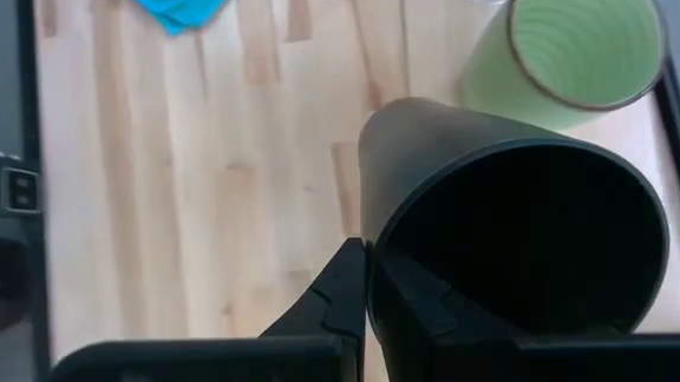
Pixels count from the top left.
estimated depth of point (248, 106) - 44 cm.
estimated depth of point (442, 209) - 15 cm.
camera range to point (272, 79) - 45 cm.
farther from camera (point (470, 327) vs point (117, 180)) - Point (117, 180).
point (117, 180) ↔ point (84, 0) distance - 22 cm.
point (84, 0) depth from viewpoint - 45 cm.
